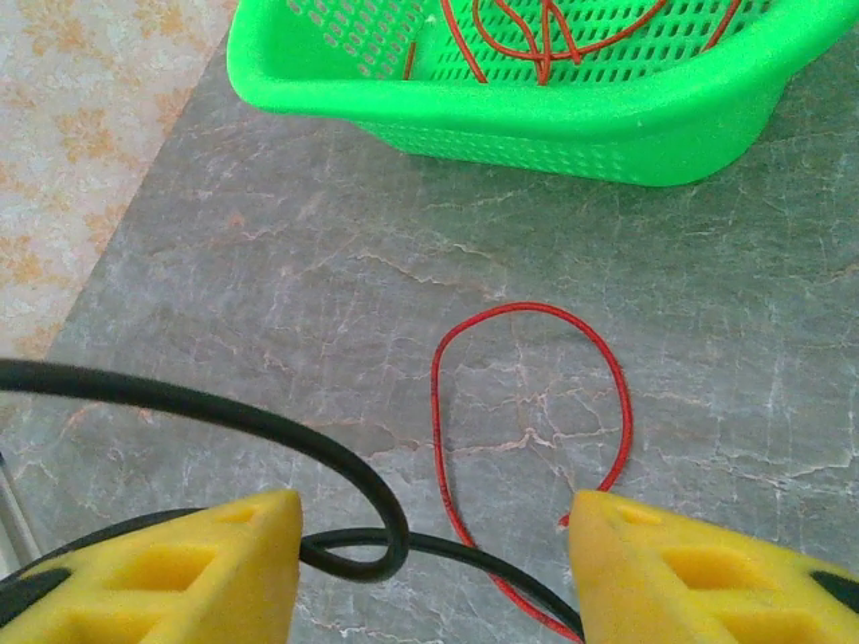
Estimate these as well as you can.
Compared with the jaws, the green plastic basket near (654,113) is off to the right.
In the gripper's frame, the green plastic basket sits relative to its pointing line, up or down, at six centimetres up.
To be level with the green plastic basket, the gripper must still advance seven centimetres.
